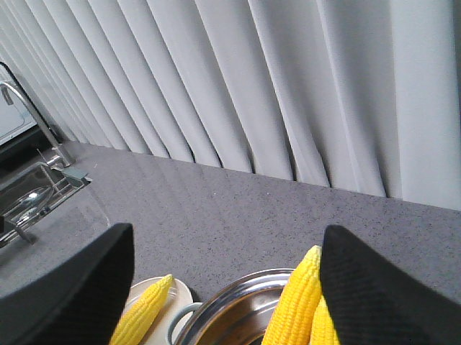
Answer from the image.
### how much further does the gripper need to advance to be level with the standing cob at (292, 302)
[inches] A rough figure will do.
Approx. 8 inches

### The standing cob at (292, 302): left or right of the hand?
Right

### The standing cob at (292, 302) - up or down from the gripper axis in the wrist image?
Down

